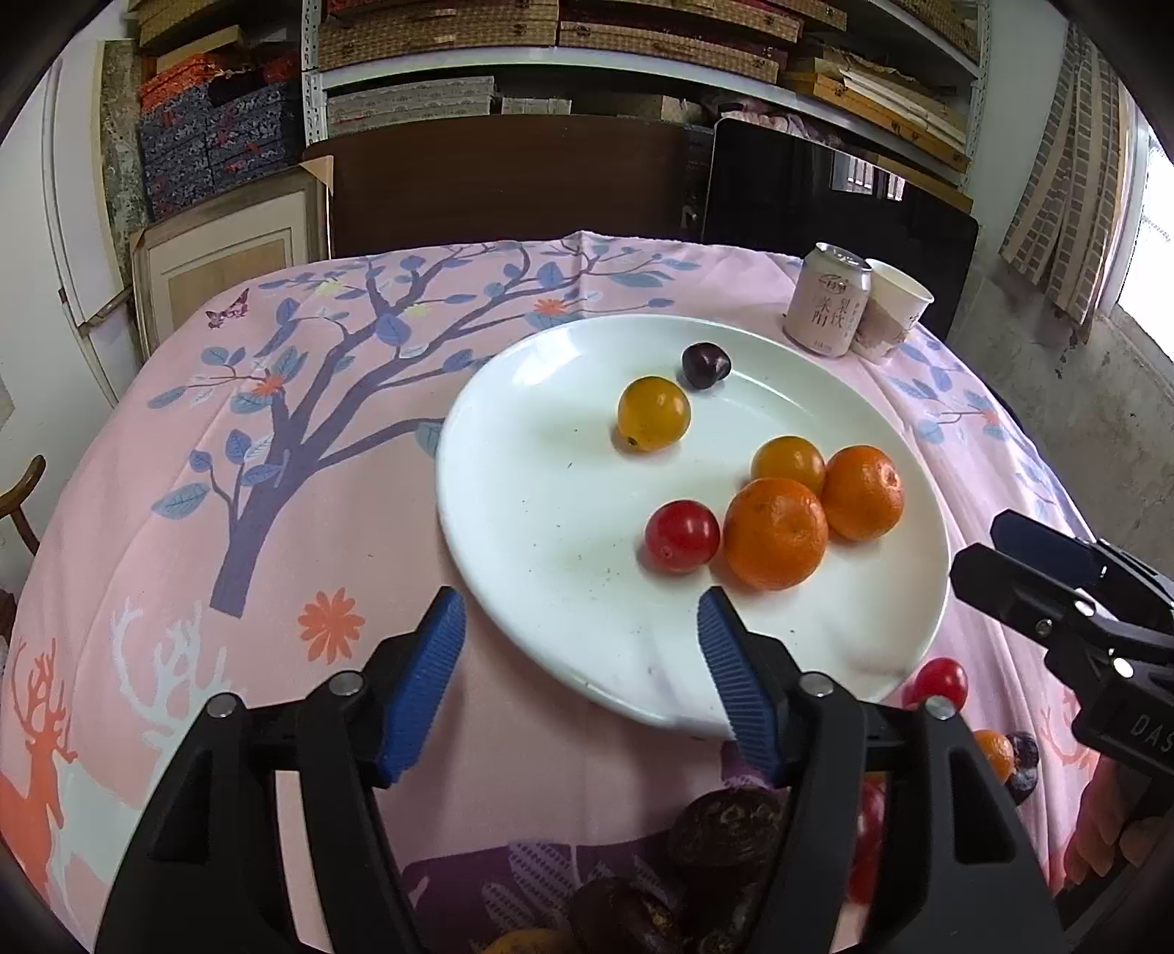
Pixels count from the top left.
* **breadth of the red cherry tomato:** 0.030 m.
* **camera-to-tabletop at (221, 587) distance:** 0.163 m.
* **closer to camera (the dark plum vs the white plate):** The white plate.
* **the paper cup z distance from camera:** 0.304 m.
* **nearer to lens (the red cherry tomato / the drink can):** The red cherry tomato.
